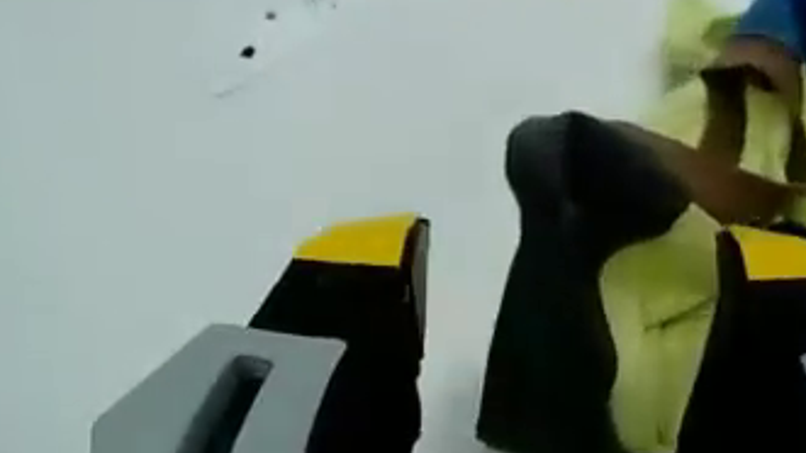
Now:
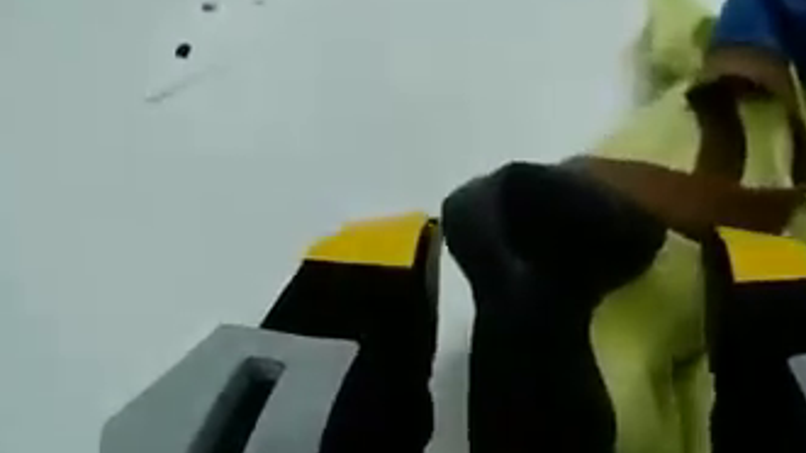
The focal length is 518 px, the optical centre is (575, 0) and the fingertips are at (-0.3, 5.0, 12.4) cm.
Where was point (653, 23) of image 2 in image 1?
[670, 29]
